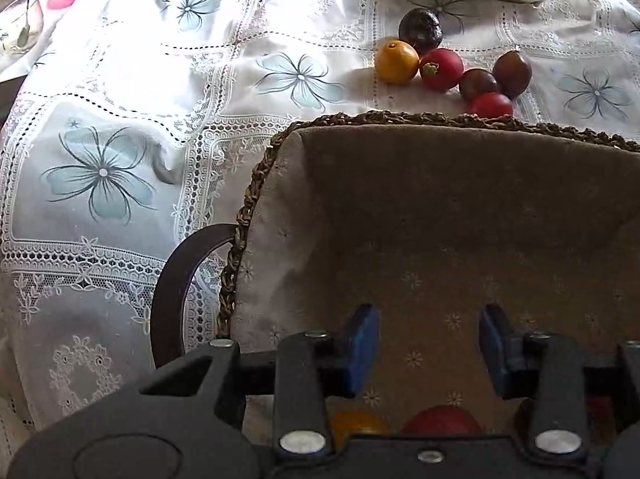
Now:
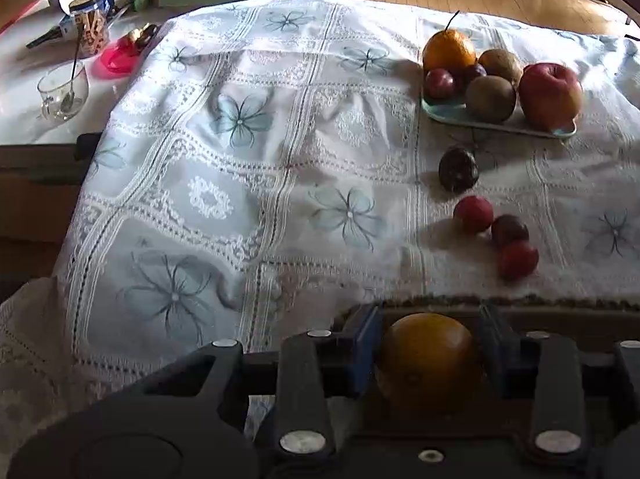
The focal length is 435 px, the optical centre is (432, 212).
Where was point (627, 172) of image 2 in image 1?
[607, 37]
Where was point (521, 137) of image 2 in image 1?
[488, 1]
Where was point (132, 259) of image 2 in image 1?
[59, 139]
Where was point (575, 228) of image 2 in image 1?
[551, 87]
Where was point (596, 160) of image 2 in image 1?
[572, 24]
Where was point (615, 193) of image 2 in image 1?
[595, 56]
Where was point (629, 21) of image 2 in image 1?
out of view
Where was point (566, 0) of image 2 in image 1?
out of view
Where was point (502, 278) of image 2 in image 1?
hidden
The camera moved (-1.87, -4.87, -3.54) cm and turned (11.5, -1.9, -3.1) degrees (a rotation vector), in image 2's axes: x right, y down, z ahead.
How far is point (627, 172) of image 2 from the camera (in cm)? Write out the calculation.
Match in image 1: (607, 37)
Lens distortion: too large to triangulate
Depth by eye ≈ 49.7 cm
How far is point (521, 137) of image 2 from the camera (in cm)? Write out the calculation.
Match in image 1: (488, 1)
Lens distortion: too large to triangulate
Depth by eye ≈ 50.3 cm
